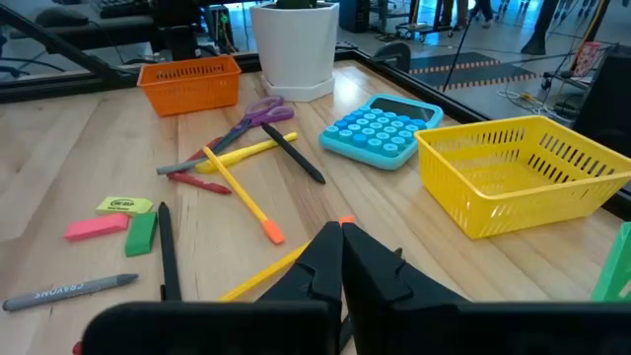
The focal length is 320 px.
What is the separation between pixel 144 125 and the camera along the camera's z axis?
478mm

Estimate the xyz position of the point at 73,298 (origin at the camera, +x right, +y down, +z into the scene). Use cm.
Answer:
(-17.9, 8.8, 23.8)

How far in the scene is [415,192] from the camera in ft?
1.087

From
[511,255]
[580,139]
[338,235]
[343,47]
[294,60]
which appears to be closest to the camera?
[338,235]

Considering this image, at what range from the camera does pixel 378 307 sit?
6.7 cm

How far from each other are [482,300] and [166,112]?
48.4 cm

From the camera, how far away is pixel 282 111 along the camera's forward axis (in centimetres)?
49.2

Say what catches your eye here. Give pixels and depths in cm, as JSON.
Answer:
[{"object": "pink eraser", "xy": [96, 227], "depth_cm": 29.2}, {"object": "green eraser", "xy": [141, 234], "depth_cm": 28.5}]

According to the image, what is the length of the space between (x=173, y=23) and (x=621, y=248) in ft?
2.248

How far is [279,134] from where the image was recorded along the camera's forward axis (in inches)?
16.27

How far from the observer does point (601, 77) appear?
4.143 feet

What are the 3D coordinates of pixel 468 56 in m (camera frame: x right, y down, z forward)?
(1.823, -1.444, 3.697)

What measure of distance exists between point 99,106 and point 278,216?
1.463 ft

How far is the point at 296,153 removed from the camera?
379 mm

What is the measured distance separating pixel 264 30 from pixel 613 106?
1499 mm

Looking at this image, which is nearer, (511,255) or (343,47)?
(511,255)

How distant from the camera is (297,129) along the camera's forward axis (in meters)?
0.454

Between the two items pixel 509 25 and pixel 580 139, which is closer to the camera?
pixel 580 139
